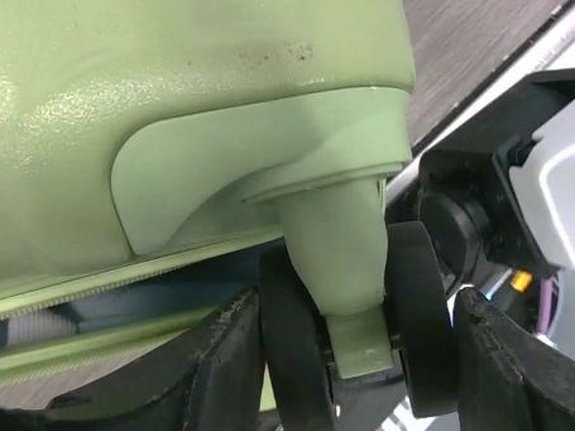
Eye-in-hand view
3D distance between the black double caster wheel at (293, 353) and the green shell at (82, 81):
6.8 centimeters
3D distance between the point at (223, 326) and the point at (23, 406):
24.0 centimeters
3D distance between the point at (205, 201) and the point at (468, 96):
29.8 centimeters
